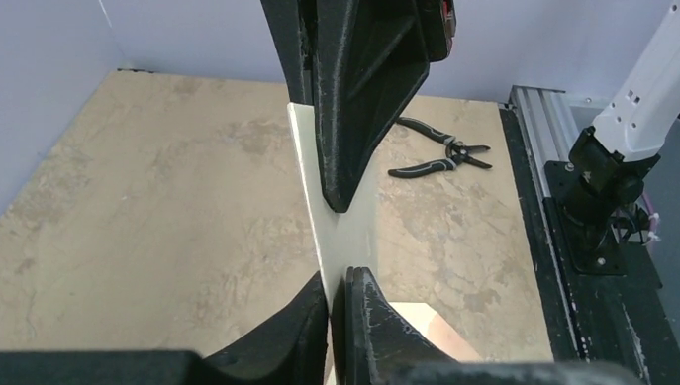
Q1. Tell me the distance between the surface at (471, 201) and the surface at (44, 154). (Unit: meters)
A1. Straight line: 0.634 m.

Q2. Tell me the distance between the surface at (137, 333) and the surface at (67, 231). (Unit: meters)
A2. Straight line: 0.188 m.

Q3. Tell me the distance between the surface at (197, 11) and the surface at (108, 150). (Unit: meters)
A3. Straight line: 0.279 m.

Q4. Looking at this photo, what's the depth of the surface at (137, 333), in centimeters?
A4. The depth is 47.8 cm.

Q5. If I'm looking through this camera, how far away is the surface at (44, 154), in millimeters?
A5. Approximately 653 mm.

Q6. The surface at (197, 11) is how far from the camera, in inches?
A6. Close to 29.2 in.

